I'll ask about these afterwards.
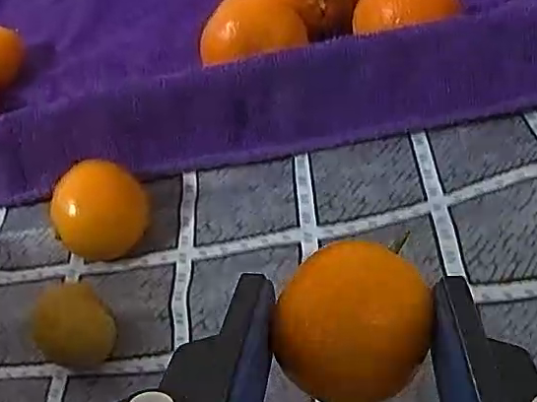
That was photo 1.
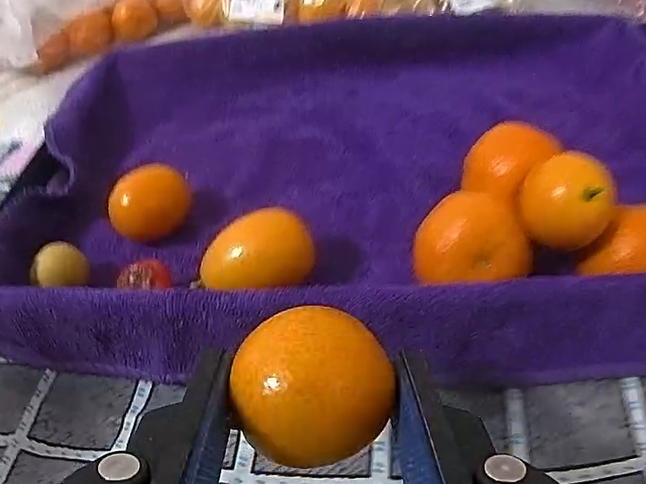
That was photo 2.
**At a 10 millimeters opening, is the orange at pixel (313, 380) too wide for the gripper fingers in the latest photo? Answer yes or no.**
Yes

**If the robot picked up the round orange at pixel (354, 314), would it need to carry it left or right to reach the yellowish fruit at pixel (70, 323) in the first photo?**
Left

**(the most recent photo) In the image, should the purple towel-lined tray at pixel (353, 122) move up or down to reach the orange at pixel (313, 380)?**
Down

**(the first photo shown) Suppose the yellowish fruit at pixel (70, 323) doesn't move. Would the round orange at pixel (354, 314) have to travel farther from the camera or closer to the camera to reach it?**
Farther

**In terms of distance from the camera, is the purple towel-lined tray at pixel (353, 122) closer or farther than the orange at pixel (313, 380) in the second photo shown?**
Farther

